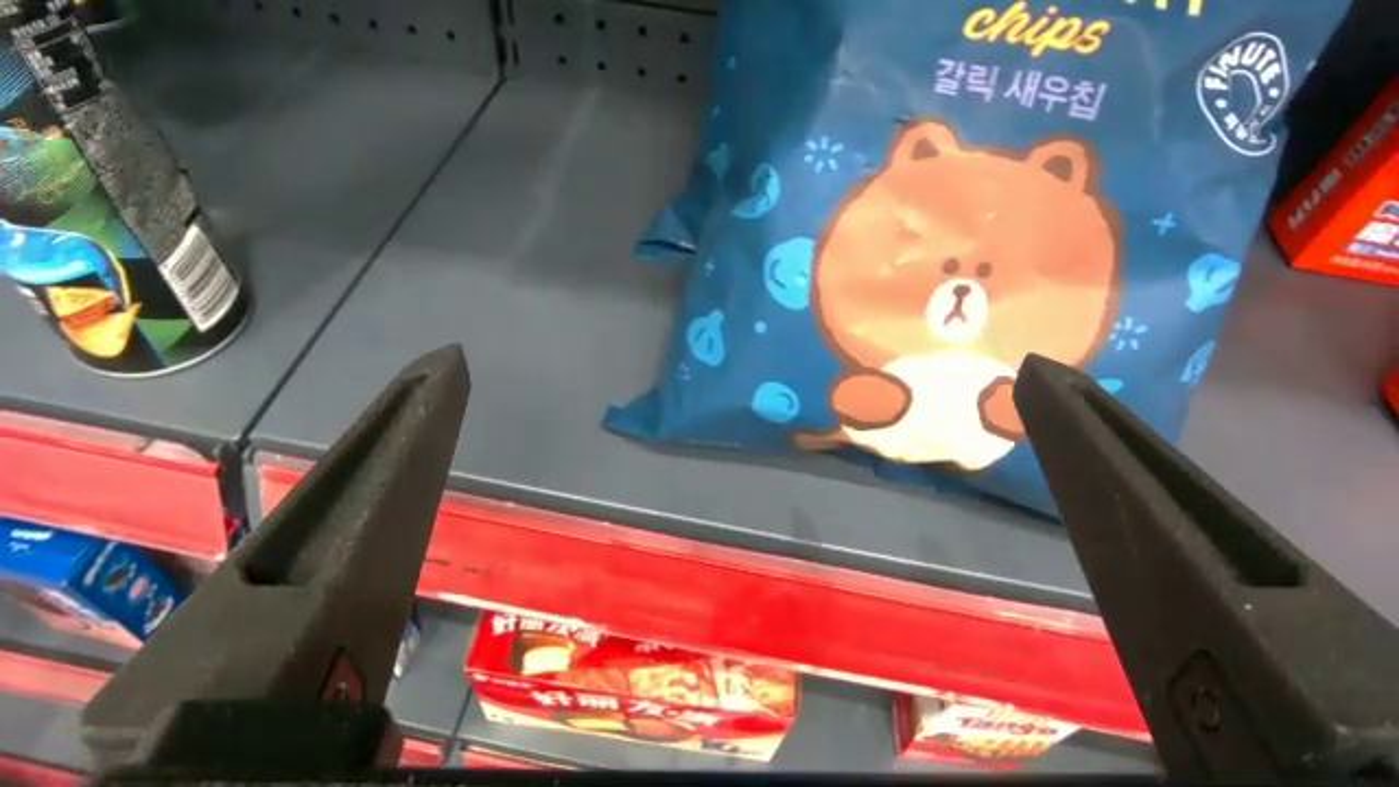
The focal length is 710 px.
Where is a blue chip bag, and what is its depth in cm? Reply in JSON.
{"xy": [973, 197], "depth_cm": 19.7}
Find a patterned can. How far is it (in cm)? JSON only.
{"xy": [114, 265], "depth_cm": 23.5}
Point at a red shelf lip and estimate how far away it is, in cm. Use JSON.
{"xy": [847, 624], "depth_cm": 24.8}
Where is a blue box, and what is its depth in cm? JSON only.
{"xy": [95, 580], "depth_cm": 55.7}
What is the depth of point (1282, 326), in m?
0.34
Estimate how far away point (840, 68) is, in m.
0.19
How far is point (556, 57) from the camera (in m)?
0.43
